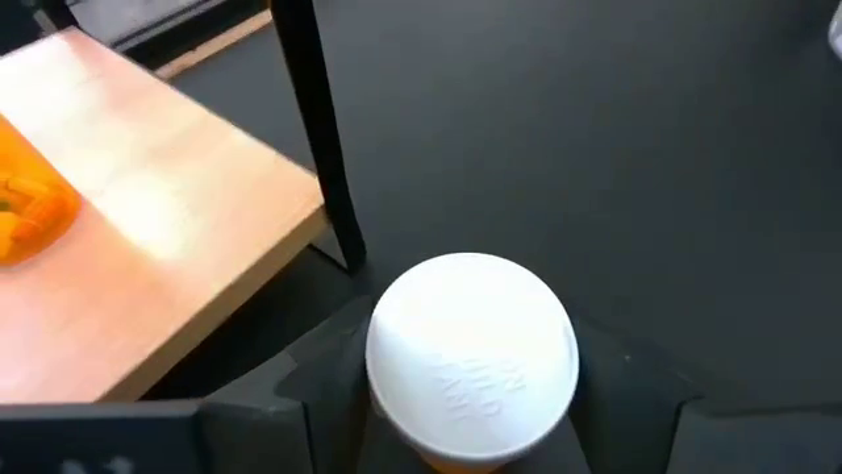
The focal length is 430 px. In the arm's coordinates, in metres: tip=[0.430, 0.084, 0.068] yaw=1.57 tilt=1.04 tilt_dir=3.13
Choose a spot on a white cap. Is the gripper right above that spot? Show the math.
White cap: pixel (471, 353)
Spot straight below the gripper: (464, 315)
Offset right in the picture ≈ -0.001 m
Offset up in the picture ≈ -0.019 m
Picture right, in the arm's axes = (cos(yaw), sin(yaw)) = (cos(1.57), sin(1.57)) = (0.001, 1.000)
Picture up, in the arm's axes = (-sin(yaw), cos(yaw)) = (-1.000, 0.001)
Move = offset right · picture right + offset up · picture up = -0.001 · (0.001, 1.000) + (-0.019) · (-1.000, 0.001) = (0.019, -0.001) m
Target = tip + move = (0.430, 0.084) + (0.019, -0.001) = (0.449, 0.083) m
Length of the move = √(0.019² + (-0.001)²) = 0.019 m
Lined up (within 0.02 m)? 0.019 < 0.02, so yes
